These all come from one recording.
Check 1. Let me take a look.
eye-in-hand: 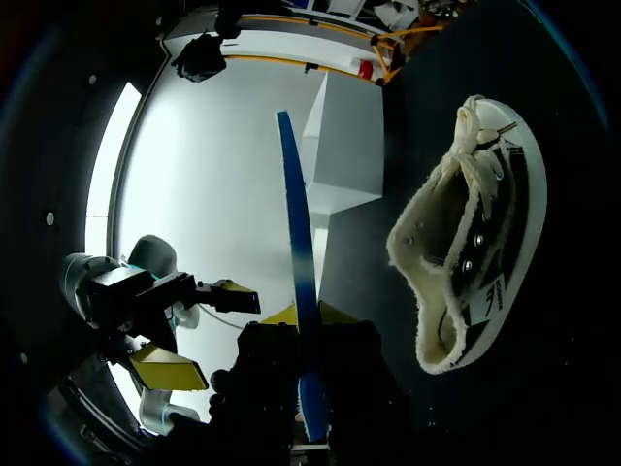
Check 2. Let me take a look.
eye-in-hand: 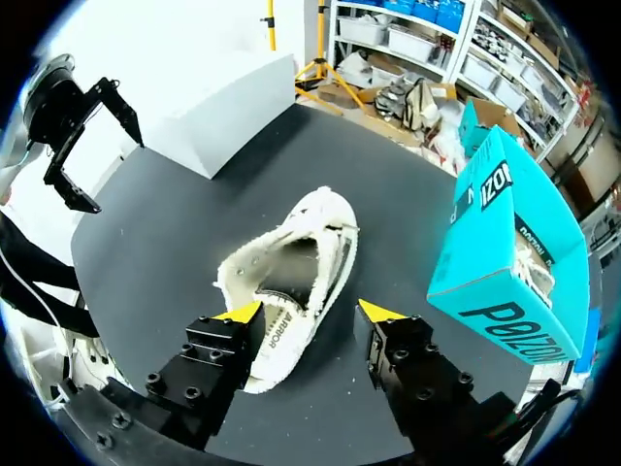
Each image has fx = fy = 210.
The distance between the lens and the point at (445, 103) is 125.8 centimetres.
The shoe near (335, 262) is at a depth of 19.9 centimetres.
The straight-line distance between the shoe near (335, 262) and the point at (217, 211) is 21.2 centimetres.
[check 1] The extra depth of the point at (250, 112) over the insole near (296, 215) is 141.5 centimetres.
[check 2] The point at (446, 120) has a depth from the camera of 125.6 centimetres.
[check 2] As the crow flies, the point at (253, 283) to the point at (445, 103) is 200.7 centimetres.
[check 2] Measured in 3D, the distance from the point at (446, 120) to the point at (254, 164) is 172.6 centimetres.
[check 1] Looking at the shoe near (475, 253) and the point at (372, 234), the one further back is the point at (372, 234).
